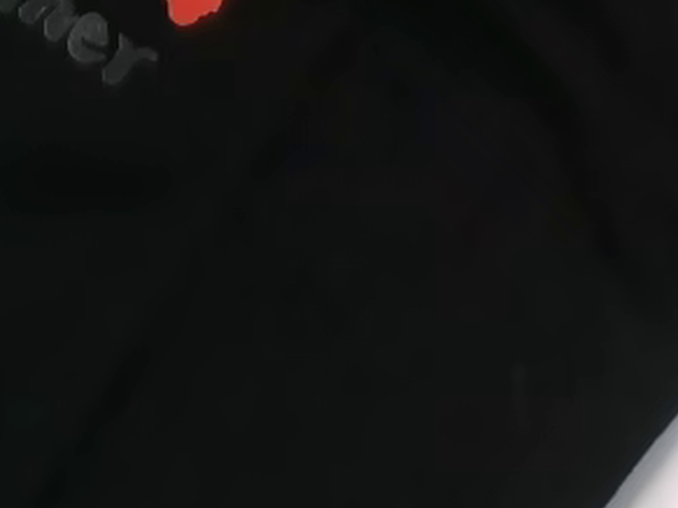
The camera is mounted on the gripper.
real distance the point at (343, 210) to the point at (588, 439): 6.2cm
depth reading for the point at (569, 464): 26.3cm
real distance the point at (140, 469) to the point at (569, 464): 8.3cm
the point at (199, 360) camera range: 27.5cm
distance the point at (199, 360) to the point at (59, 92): 5.7cm
